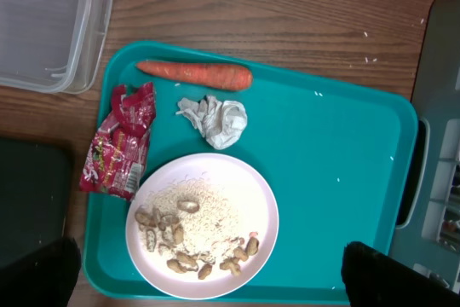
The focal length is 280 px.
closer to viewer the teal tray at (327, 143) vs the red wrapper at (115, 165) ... The red wrapper.
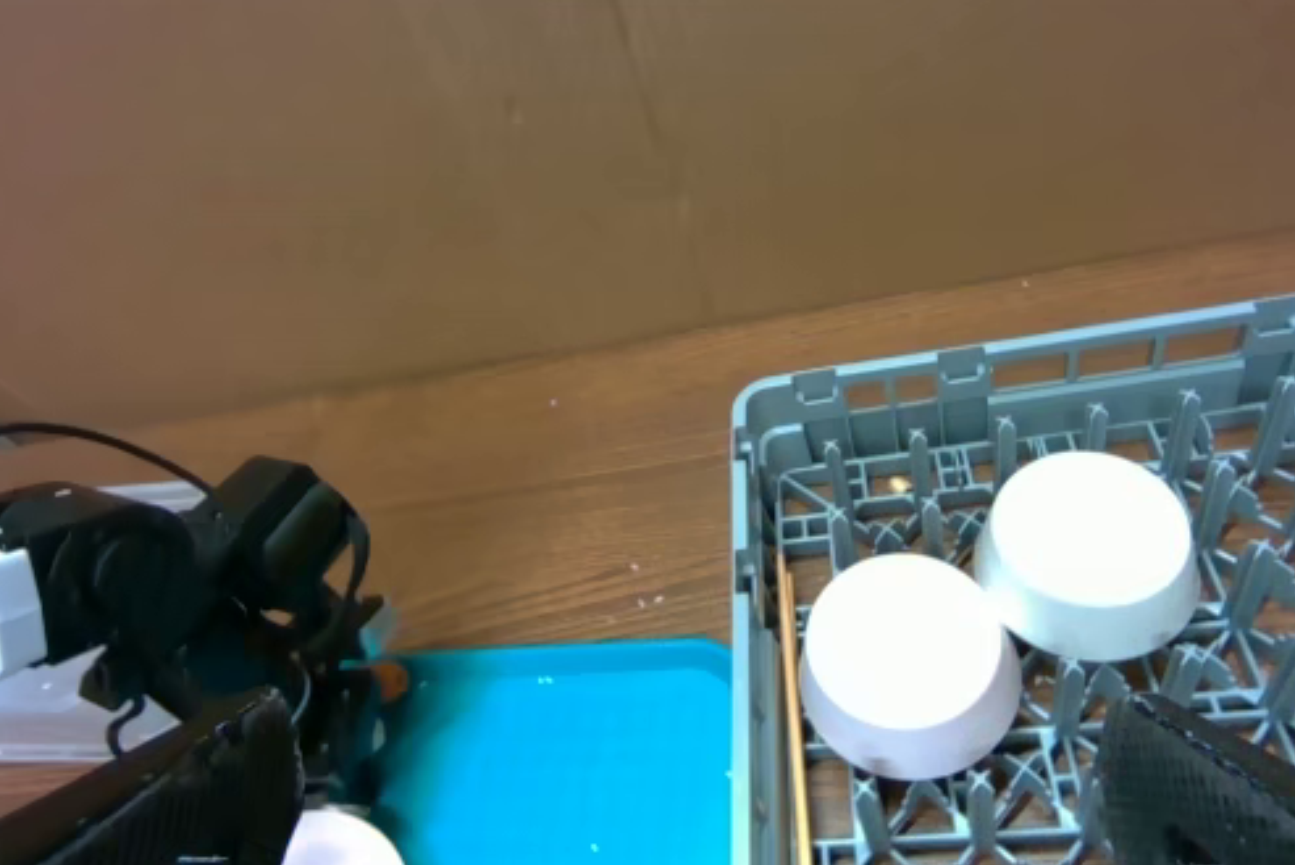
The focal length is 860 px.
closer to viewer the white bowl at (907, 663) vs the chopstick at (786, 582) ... The white bowl.
